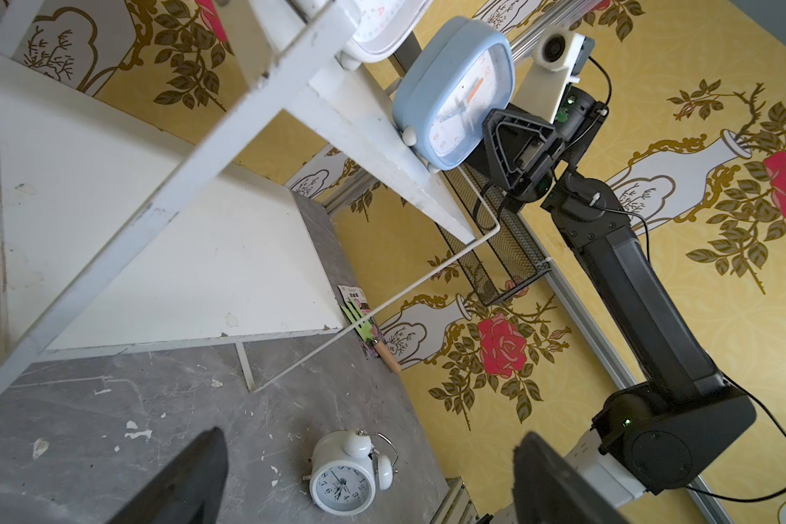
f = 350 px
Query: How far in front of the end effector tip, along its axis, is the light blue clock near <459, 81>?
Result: Looks like 19.7 cm.
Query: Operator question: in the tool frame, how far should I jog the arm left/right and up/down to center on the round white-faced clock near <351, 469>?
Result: In the tool frame, pointing the fingers straight at the round white-faced clock near <351, 469> calls for a shift of 1.4 cm left and 32.4 cm down.
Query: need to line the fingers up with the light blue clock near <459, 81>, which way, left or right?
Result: Confirmed: right.
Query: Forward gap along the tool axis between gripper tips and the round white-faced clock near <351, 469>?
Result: About 20.5 cm, forward only.
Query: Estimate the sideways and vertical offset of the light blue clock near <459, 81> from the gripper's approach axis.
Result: The sideways and vertical offset from the gripper's axis to the light blue clock near <459, 81> is 6.5 cm right and 7.8 cm up.
